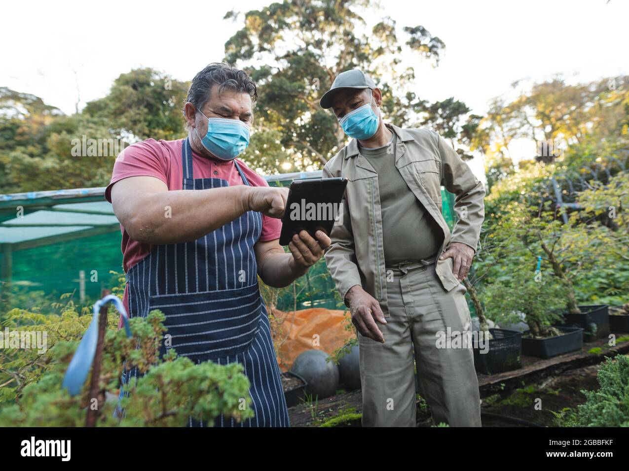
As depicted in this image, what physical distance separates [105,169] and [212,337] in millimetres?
19203

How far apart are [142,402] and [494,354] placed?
4506 millimetres

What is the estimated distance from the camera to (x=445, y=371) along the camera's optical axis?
2279 millimetres

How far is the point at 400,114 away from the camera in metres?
21.4

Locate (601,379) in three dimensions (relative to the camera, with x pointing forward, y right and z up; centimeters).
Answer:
(179, 135, -68)

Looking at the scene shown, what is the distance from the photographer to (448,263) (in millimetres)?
2452

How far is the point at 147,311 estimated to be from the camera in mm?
1518

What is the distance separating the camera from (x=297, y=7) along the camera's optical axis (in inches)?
826

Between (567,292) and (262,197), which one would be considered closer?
(262,197)

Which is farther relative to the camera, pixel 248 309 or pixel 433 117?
pixel 433 117

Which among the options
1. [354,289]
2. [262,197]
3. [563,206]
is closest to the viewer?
[262,197]

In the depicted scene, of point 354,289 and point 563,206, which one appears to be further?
point 563,206

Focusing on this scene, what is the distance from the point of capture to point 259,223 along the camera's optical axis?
74.6 inches

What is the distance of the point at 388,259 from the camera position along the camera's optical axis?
2.44 m

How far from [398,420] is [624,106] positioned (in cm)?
1928

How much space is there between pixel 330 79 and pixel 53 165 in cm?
1416

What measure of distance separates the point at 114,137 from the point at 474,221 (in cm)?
1999

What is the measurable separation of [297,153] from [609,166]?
14.8 meters

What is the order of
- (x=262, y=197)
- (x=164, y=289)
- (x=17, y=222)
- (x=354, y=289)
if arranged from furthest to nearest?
(x=17, y=222)
(x=354, y=289)
(x=164, y=289)
(x=262, y=197)

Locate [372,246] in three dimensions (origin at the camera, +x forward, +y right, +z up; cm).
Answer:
(243, 37, -7)

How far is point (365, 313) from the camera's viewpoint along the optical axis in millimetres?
2151

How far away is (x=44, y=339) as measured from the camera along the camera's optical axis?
126 inches
